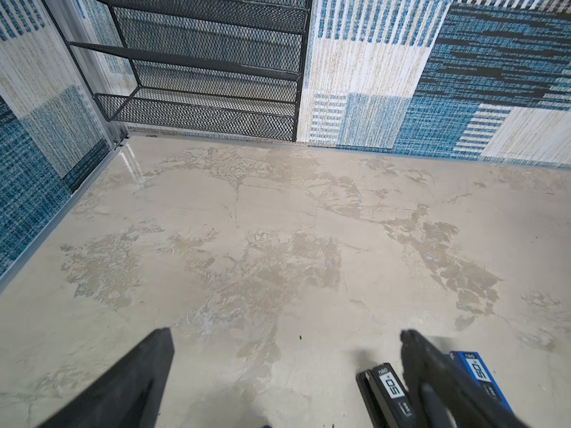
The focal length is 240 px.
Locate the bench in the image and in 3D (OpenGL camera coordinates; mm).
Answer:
(289, 222), at (6, -12, -390)

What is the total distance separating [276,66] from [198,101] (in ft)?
0.548

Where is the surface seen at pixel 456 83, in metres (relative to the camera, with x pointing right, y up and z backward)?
(0.336, 0.239, -0.463)

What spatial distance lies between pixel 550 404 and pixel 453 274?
14.3 centimetres

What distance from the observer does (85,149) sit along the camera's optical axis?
1.598ft

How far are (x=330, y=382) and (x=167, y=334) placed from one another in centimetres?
22.3

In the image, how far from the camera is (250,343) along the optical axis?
0.276 metres

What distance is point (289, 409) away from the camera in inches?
9.51

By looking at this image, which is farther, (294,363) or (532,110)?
(532,110)

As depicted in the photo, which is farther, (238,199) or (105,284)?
(238,199)

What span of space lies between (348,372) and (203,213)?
0.287 meters

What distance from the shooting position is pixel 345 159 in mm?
509

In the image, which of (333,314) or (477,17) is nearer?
(333,314)

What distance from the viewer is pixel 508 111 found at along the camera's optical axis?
1.617ft

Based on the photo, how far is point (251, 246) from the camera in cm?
35.5

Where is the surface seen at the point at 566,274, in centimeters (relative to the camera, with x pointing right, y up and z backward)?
(41.8, -8.4, -36.2)

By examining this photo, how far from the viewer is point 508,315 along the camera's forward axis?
12.43 inches

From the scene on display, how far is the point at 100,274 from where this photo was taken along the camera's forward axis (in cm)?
31.5
